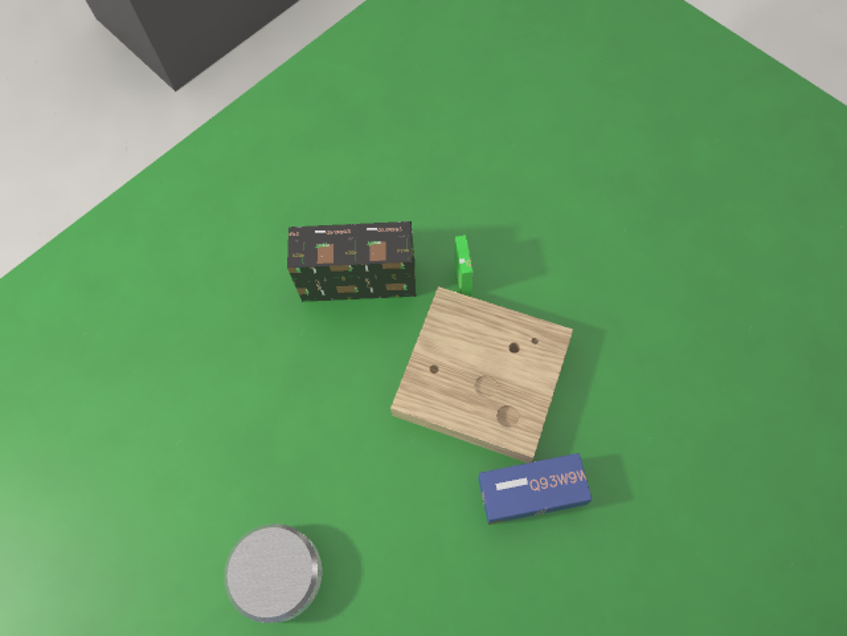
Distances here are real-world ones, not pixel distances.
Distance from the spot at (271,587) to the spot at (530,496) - 0.25 m
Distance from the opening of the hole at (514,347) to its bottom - 0.02 m
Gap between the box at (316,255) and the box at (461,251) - 0.04 m
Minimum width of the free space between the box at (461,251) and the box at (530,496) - 0.19 m
